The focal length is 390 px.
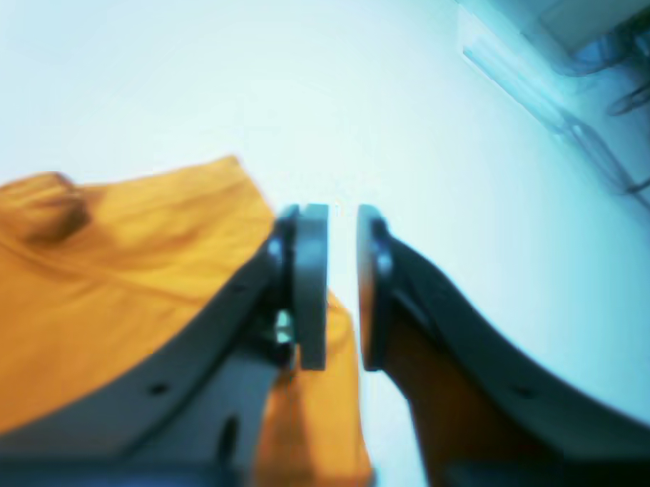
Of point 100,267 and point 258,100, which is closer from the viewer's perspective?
point 100,267

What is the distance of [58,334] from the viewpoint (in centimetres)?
17.0

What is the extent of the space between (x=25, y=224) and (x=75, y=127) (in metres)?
0.05

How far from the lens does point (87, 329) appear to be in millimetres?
176

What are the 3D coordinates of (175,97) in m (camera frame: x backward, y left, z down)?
(-0.228, 0.086, -0.084)

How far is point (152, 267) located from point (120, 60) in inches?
4.53

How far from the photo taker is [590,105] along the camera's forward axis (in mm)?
644

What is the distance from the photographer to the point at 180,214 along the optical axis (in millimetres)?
212

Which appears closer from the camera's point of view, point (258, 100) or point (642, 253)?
point (258, 100)

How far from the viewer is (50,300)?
172mm

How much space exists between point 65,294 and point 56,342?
0.069 ft

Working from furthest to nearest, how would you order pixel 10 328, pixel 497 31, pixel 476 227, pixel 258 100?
pixel 497 31, pixel 476 227, pixel 258 100, pixel 10 328

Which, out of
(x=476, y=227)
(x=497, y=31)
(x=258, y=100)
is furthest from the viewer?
(x=497, y=31)

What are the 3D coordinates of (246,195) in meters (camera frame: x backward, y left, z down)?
(-0.237, 0.047, -0.029)

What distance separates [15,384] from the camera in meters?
0.16

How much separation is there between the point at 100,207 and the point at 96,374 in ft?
0.25

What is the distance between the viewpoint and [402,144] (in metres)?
0.34

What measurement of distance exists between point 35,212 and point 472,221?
33.1 centimetres

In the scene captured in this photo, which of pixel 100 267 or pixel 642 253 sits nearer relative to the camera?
pixel 100 267

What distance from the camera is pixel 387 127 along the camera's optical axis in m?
0.33

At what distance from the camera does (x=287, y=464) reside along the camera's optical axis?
8.34 inches

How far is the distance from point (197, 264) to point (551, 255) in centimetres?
40.6

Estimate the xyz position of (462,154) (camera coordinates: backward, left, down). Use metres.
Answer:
(-0.389, -0.138, -0.089)
